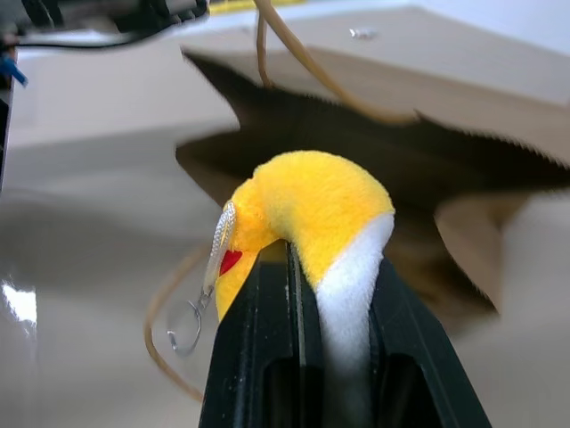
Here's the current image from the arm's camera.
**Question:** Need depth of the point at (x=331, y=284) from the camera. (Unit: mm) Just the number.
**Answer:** 64

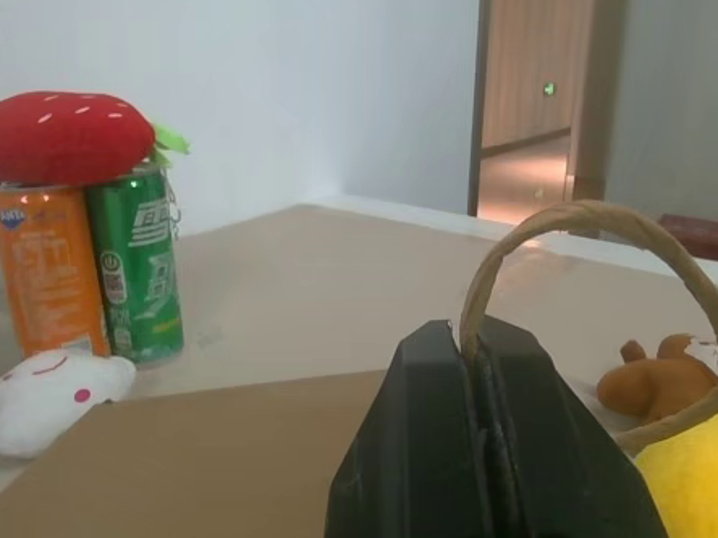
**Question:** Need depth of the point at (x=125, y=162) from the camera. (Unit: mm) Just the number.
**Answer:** 428

